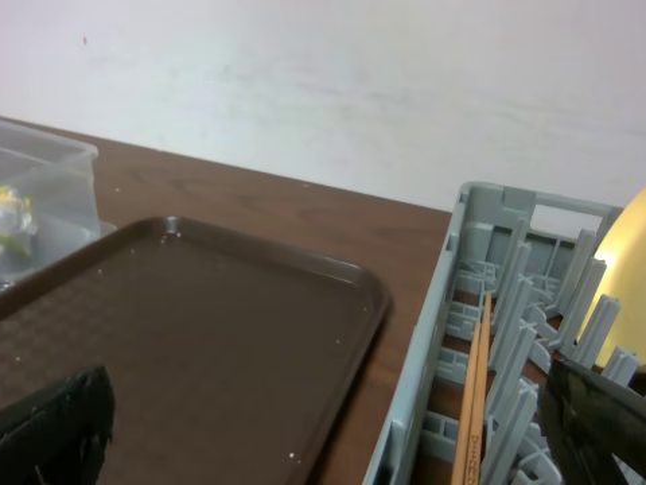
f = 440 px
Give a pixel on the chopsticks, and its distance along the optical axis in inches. (475, 391), 12.0 inches
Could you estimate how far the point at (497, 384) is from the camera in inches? 11.0 inches
